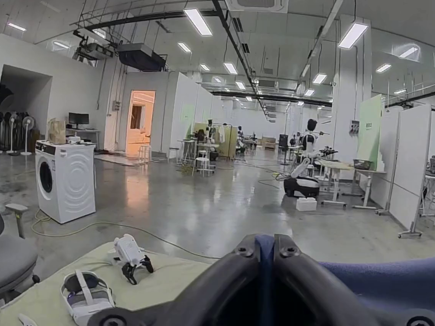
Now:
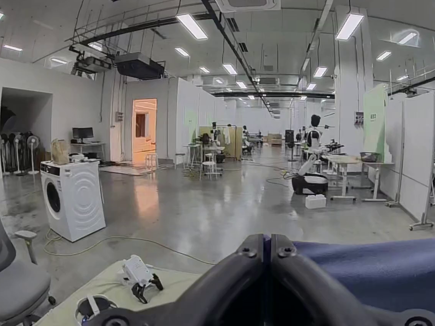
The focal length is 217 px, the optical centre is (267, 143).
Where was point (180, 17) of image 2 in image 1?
[187, 11]
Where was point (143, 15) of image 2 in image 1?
[150, 6]
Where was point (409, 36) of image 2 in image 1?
[410, 50]
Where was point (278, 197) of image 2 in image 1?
[269, 197]
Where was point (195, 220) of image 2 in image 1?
[184, 213]
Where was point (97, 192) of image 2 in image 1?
[90, 176]
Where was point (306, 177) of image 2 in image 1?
[298, 180]
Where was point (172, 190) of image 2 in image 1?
[163, 183]
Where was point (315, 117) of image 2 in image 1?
[312, 122]
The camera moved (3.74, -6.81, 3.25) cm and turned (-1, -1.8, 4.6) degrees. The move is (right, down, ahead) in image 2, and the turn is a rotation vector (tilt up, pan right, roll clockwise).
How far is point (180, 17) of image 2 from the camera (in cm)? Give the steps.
Same point in image 1: (187, 11)
Lens distortion: too large to triangulate
Depth ≈ 349.2 cm
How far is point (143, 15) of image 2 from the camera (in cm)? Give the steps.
Same point in image 1: (150, 6)
Lens distortion: too large to triangulate
Depth ≈ 536.1 cm
